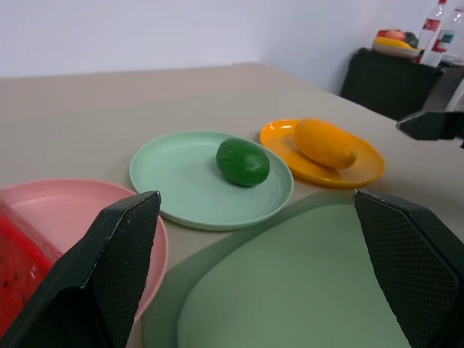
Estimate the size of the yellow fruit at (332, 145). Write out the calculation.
Actual size ~ 9.0 cm
Edge pixels: (294, 133), (357, 154)
Size in the image = sqrt((357 - 294)**2 + (154 - 133)**2) = 66 px
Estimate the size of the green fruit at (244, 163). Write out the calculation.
Actual size ~ 6.5 cm
Edge pixels: (216, 154), (268, 171)
Size in the image = sqrt((268 - 216)**2 + (171 - 154)**2) = 55 px
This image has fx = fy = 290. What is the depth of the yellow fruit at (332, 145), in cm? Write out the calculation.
Depth = focal length * actual size / size in the image = 290 * 9.0 / 66 = 39.5 cm
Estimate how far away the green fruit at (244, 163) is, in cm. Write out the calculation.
Depth = focal length * actual size / size in the image = 290 * 6.5 / 55 = 34.3 cm
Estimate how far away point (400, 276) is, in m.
0.075
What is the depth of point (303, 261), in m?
0.263
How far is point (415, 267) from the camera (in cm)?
6.9
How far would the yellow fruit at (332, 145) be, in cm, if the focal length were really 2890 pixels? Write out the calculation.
Depth = focal length * actual size / size in the image = 2890 * 9.0 / 66 = 394.1 cm
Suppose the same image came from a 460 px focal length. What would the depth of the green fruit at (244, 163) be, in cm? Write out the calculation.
Depth = focal length * actual size / size in the image = 460 * 6.5 / 55 = 54.4 cm
